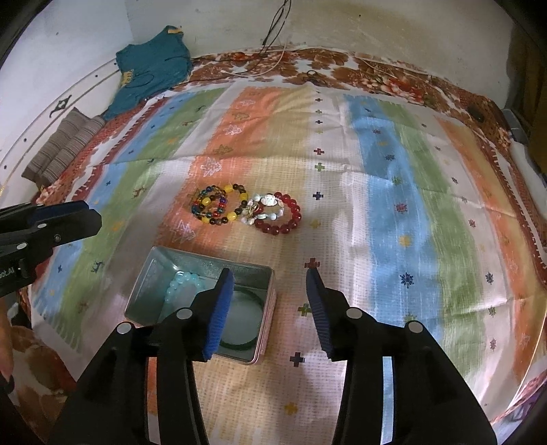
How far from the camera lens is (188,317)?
2.66 inches

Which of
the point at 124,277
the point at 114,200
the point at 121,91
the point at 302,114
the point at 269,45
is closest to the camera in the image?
the point at 124,277

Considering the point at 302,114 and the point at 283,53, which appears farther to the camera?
the point at 283,53

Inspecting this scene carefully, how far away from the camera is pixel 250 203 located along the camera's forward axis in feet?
1.012

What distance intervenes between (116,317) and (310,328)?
256 mm

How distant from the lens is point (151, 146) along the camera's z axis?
1.407ft

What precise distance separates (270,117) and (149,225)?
35.5 centimetres

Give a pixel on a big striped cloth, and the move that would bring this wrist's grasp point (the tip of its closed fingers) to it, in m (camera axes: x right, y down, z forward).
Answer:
[392,191], offset (0.201, -0.091, 0.183)

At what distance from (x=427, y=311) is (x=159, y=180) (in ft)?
1.605

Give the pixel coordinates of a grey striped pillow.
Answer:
[67,149]

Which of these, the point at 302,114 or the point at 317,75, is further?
the point at 317,75

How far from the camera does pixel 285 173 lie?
0.343 meters

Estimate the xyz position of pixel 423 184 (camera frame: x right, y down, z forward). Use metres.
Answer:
(0.286, -0.075, 0.321)

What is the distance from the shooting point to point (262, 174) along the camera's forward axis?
0.349m

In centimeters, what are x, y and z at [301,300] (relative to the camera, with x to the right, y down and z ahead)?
(3.2, 8.7, 22.7)

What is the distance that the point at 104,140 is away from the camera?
51.1 cm

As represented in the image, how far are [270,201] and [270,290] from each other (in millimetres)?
157

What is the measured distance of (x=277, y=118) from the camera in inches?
17.73

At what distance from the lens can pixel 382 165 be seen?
0.342 metres
